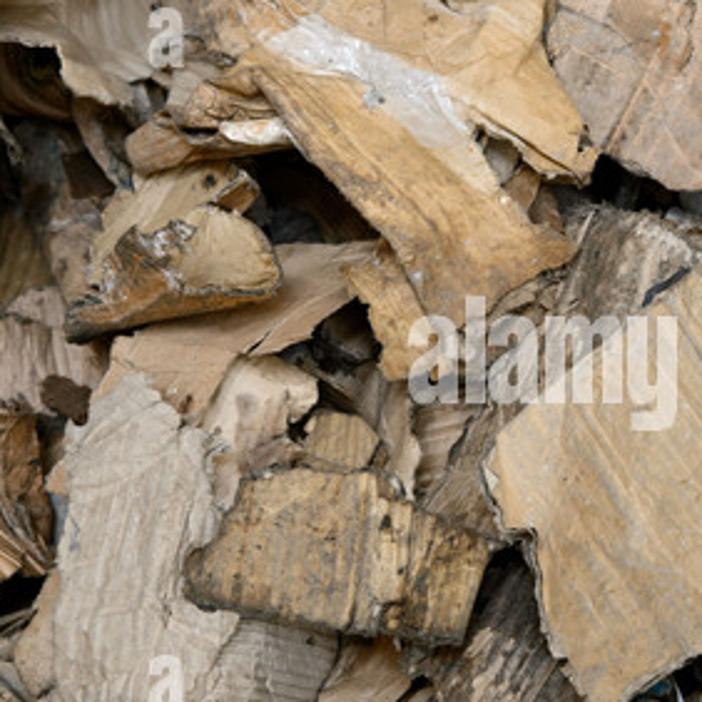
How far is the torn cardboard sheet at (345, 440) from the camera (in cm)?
73.8
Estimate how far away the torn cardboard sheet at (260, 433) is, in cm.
72.5
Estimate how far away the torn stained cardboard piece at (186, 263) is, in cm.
71.0
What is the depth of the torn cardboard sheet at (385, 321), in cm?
72.2
